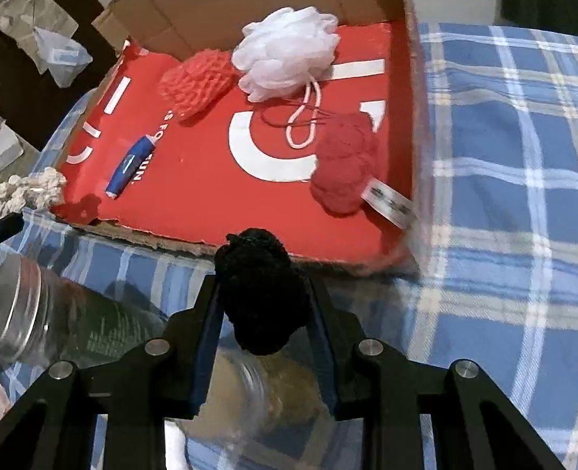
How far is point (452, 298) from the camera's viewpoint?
16.0cm

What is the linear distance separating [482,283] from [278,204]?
14.5 cm

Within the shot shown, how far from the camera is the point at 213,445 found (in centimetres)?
17.2

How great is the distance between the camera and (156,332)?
193 mm

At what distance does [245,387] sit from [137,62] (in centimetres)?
42.4

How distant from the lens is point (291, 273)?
0.11m

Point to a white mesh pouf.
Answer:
(287, 51)

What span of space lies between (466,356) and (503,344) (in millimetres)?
22

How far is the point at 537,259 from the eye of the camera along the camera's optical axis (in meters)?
0.14

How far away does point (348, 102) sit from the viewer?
244 millimetres

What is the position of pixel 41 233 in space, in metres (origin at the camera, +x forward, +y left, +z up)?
(0.367, 0.354, -0.007)

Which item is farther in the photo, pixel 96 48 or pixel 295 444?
pixel 96 48

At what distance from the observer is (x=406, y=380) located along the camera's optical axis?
0.210 ft

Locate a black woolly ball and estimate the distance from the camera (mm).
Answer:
(260, 288), 104 mm

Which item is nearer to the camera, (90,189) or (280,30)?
(280,30)

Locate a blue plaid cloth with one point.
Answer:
[553,183]

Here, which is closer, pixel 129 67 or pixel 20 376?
pixel 20 376

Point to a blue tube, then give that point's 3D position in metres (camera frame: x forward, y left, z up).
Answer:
[131, 162], at (0.305, 0.165, 0.075)

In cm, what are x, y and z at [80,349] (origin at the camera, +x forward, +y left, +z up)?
(13.5, 10.6, -6.3)

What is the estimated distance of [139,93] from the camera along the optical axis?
35.1cm

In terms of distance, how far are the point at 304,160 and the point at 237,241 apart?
13.2 centimetres
